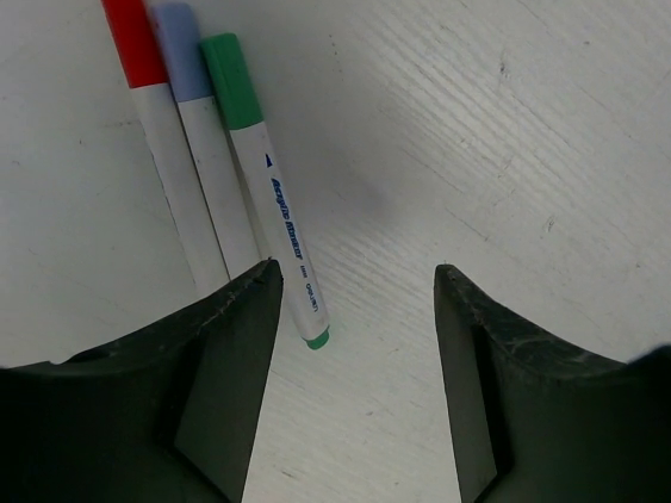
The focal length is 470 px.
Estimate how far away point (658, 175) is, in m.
0.18
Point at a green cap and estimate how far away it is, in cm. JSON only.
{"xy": [236, 98], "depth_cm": 15.6}
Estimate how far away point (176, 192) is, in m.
0.16
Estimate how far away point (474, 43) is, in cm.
16.4
